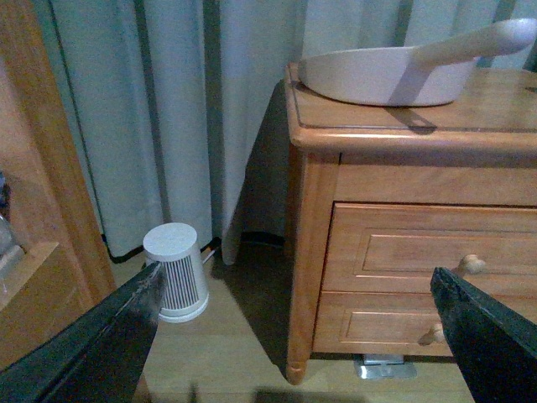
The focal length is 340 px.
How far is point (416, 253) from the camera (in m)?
0.424
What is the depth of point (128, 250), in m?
0.869
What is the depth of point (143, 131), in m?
0.759
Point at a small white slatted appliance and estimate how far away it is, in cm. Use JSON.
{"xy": [170, 243], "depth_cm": 70.4}
